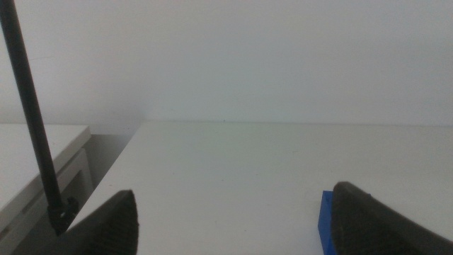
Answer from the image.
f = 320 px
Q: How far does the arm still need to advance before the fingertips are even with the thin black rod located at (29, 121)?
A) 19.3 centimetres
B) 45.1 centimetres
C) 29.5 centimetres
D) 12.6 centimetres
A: C
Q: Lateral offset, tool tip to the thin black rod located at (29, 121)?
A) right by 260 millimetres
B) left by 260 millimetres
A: B
